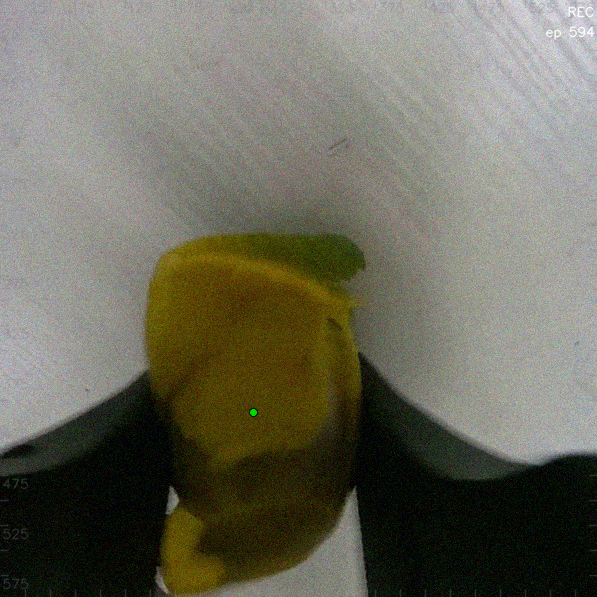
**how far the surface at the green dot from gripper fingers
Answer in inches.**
2.1

